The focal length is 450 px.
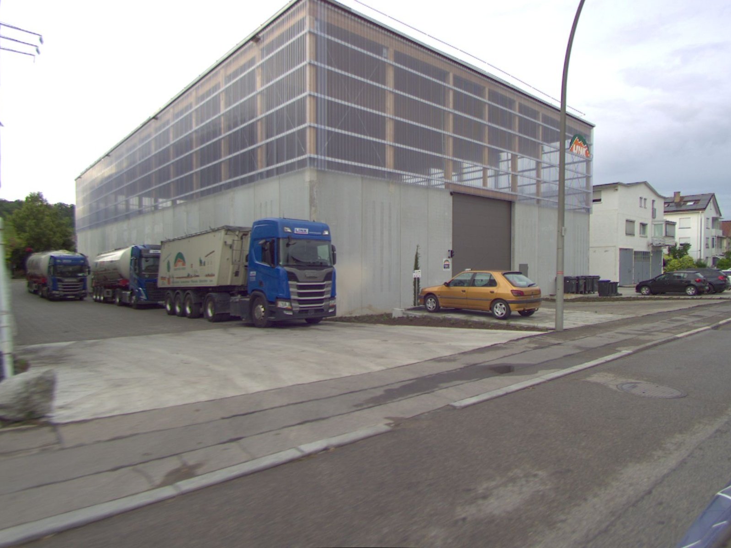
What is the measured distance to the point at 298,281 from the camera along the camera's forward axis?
48.4 ft

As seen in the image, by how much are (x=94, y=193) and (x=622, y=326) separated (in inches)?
2077

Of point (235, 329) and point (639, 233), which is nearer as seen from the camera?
point (235, 329)

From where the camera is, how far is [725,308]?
17.0 m

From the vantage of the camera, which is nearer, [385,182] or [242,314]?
[242,314]

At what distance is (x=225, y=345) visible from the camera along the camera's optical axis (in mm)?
10147

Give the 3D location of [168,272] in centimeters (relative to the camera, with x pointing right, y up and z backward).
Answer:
(-947, 8, -2192)

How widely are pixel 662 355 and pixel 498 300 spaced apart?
521 centimetres

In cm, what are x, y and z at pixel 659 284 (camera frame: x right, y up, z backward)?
(1918, -69, -2947)

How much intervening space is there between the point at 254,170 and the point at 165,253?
6.01 metres

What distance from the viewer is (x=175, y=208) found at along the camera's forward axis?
1180 inches

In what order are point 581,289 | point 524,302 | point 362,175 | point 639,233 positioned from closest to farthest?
point 524,302
point 362,175
point 581,289
point 639,233

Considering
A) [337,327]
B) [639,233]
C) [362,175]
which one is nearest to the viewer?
[337,327]

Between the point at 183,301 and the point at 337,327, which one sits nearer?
the point at 337,327

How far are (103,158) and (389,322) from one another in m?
43.1

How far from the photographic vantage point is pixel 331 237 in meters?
16.0

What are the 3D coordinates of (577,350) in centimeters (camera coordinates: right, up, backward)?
(396, -138, -847)

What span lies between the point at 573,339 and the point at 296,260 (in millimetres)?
10616

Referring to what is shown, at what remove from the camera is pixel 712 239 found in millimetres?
66692

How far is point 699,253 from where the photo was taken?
213 ft

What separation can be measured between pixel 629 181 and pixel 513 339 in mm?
41373

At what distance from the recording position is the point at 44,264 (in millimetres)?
38777

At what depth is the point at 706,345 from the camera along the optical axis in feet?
30.8
